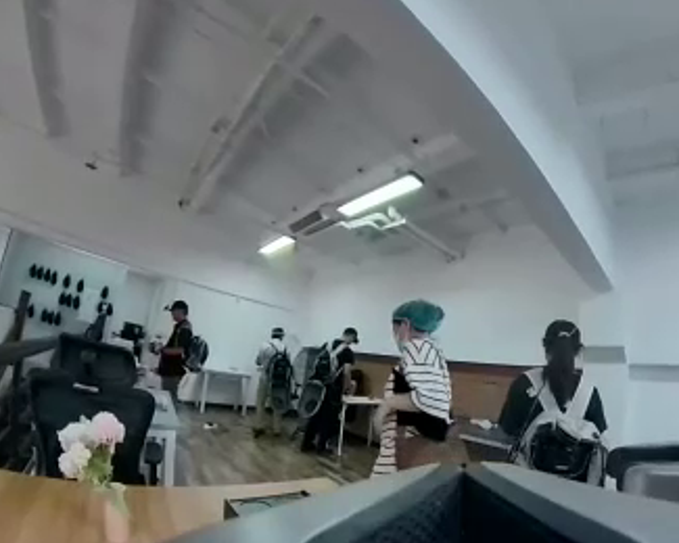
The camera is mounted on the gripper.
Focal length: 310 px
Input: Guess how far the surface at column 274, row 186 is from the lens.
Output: Approx. 15.9 ft.
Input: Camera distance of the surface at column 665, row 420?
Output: Approx. 5.0 ft.
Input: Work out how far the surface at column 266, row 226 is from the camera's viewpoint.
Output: Approx. 20.5 ft.
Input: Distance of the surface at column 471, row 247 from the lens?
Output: Approx. 13.0 ft.
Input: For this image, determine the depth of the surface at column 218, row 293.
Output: Approx. 20.5 ft.
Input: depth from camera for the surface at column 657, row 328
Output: Approx. 5.8 ft.
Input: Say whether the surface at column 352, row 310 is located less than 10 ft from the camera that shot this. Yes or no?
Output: No.
